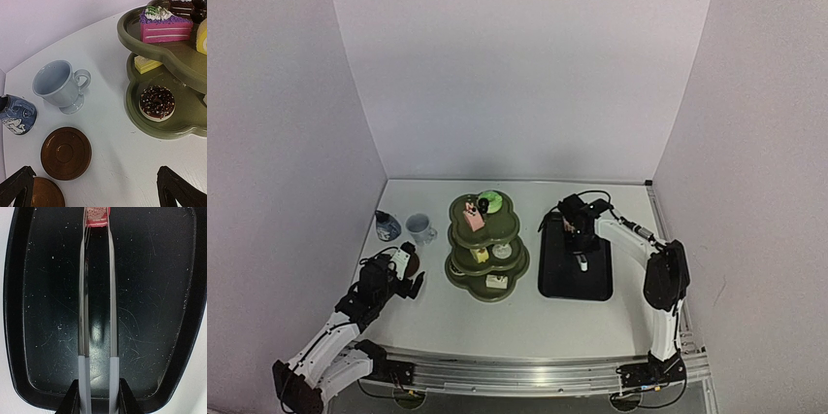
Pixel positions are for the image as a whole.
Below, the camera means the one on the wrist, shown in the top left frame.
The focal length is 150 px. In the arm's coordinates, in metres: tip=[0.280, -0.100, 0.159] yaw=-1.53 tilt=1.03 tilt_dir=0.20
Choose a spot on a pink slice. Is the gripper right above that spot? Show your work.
Pink slice: pixel (165, 28)
Going straight down, the gripper lands at: (121, 181)
Error right in the picture ≈ 0.088 m
Error up in the picture ≈ 0.149 m
Picture right, in the arm's axes = (cos(yaw), sin(yaw)) = (cos(-1.53), sin(-1.53)) = (0.041, -0.999)
Picture up, in the arm's axes = (-sin(yaw), cos(yaw)) = (0.999, 0.041)
Move = error right × picture right + error up × picture up = 0.088 × (0.041, -0.999) + 0.149 × (0.999, 0.041) = (0.152, -0.082) m
Target = tip + move = (0.280, -0.100) + (0.152, -0.082) = (0.432, -0.182) m
Length of the move = √(0.152² + (-0.082)²) = 0.173 m
Lined up (within 0.02 m)? 0.173 ≥ 0.02, so no
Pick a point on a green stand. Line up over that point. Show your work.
Green stand: pixel (169, 131)
Going straight down, the gripper lands at: (121, 181)
Error right in the picture ≈ 0.092 m
Error up in the picture ≈ 0.075 m
Picture right, in the arm's axes = (cos(yaw), sin(yaw)) = (cos(-1.53), sin(-1.53)) = (0.041, -0.999)
Picture up, in the arm's axes = (-sin(yaw), cos(yaw)) = (0.999, 0.041)
Move = error right × picture right + error up × picture up = 0.092 × (0.041, -0.999) + 0.075 × (0.999, 0.041) = (0.079, -0.089) m
Target = tip + move = (0.280, -0.100) + (0.079, -0.089) = (0.359, -0.189) m
Length of the move = √(0.079² + (-0.089)²) = 0.119 m
Already lined up (within 0.02 m)? 0.119 ≥ 0.02, so no
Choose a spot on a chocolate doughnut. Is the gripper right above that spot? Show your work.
Chocolate doughnut: pixel (157, 102)
Going straight down, the gripper lands at: (121, 181)
Error right in the picture ≈ 0.077 m
Error up in the picture ≈ 0.124 m
Picture right, in the arm's axes = (cos(yaw), sin(yaw)) = (cos(-1.53), sin(-1.53)) = (0.041, -0.999)
Picture up, in the arm's axes = (-sin(yaw), cos(yaw)) = (0.999, 0.041)
Move = error right × picture right + error up × picture up = 0.077 × (0.041, -0.999) + 0.124 × (0.999, 0.041) = (0.127, -0.072) m
Target = tip + move = (0.280, -0.100) + (0.127, -0.072) = (0.407, -0.172) m
Length of the move = √(0.127² + (-0.072)²) = 0.146 m
Lined up (within 0.02 m)? 0.146 ≥ 0.02, so no
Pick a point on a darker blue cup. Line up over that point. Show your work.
Darker blue cup: pixel (14, 114)
Going straight down, the gripper lands at: (121, 181)
Error right in the picture ≈ -0.219 m
Error up in the picture ≈ 0.129 m
Picture right, in the arm's axes = (cos(yaw), sin(yaw)) = (cos(-1.53), sin(-1.53)) = (0.041, -0.999)
Picture up, in the arm's axes = (-sin(yaw), cos(yaw)) = (0.999, 0.041)
Move = error right × picture right + error up × picture up = -0.219 × (0.041, -0.999) + 0.129 × (0.999, 0.041) = (0.120, 0.224) m
Target = tip + move = (0.280, -0.100) + (0.120, 0.224) = (0.400, 0.124) m
Length of the move = √(0.120² + 0.224²) = 0.254 m
Already lined up (within 0.02 m)? 0.254 ≥ 0.02, so no
